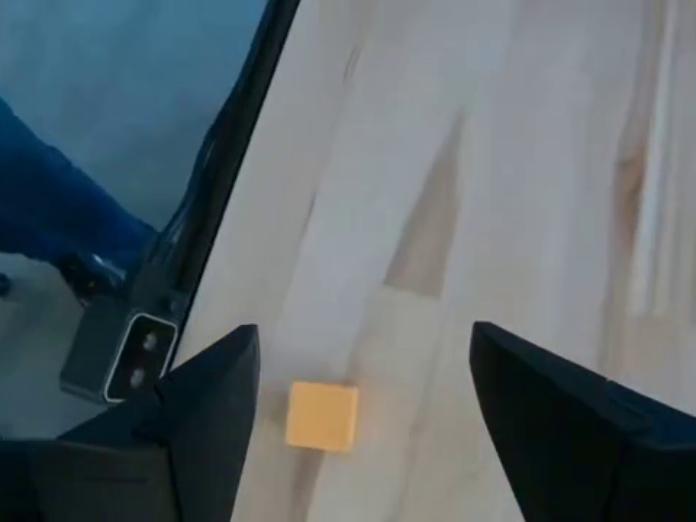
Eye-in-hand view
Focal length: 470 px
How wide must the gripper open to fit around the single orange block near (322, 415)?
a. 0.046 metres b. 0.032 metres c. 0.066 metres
b
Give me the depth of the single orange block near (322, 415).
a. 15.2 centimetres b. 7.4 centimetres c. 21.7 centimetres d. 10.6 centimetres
c
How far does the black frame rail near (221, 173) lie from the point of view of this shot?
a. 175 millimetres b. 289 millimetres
b
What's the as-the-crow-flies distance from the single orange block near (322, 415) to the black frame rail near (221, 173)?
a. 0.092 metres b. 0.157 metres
b
